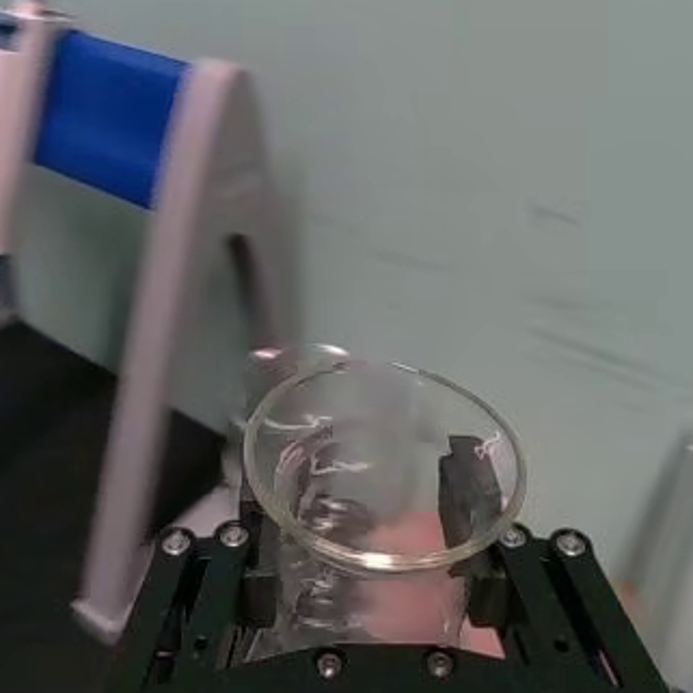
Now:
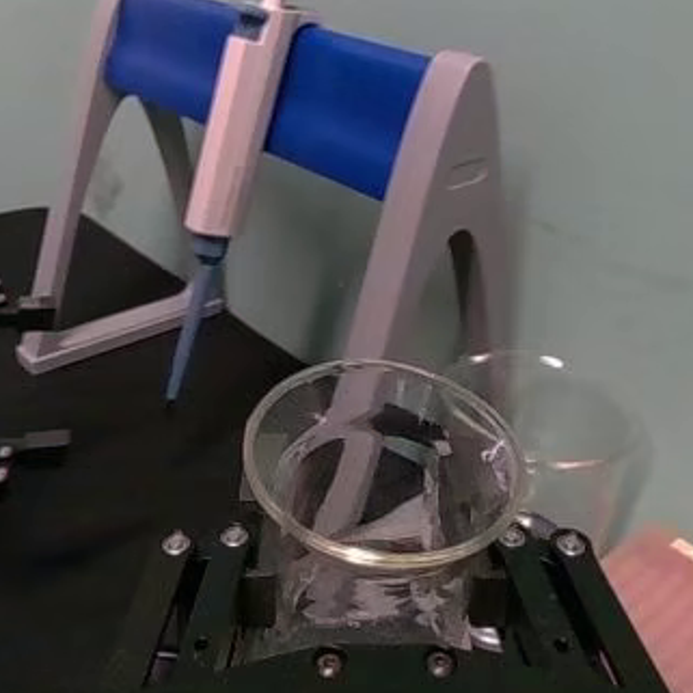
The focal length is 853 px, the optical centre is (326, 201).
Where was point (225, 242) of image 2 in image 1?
[0, 259]
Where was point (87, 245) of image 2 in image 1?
out of view
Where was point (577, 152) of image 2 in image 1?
[346, 149]
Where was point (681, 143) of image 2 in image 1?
[437, 138]
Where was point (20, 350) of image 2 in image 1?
out of view
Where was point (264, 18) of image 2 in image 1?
[21, 26]
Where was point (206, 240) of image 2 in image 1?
out of view
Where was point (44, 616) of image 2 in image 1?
out of view
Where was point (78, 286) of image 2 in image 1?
out of view
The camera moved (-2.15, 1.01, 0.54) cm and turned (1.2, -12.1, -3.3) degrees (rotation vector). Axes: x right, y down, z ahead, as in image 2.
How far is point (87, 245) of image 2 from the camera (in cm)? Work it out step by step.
Same point in image 1: out of view, so can't triangulate
Depth ≈ 79.4 cm
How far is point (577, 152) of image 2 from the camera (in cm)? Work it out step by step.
Same point in image 1: (346, 149)
Lens distortion: small
Corrected for the turn = (346, 149) rotated by (-1.2, 12.1, 3.3) degrees = (532, 172)
Shift in x = 532 - 577 = -45 px
Pixels from centre = 532 - 326 = 206 px
Depth = (focal length · move right - pixels from centre · move ahead) / shift = (853 · (-2.15) - 206 · 0.54) / (-45) = (-1833.95 - 111.24) / (-45) = -1945.19 / (-45) = 43.2 cm
